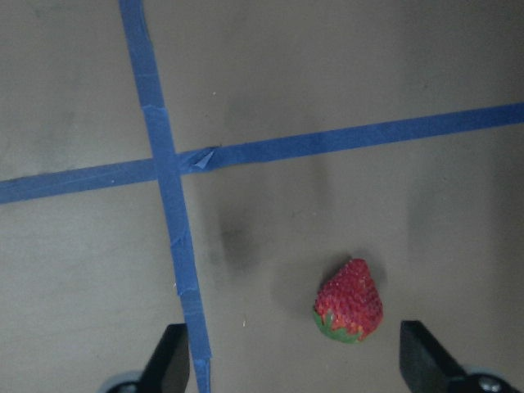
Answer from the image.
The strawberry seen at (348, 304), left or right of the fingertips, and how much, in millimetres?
Right by 26 millimetres
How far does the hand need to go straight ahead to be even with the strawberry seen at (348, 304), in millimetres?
13 millimetres
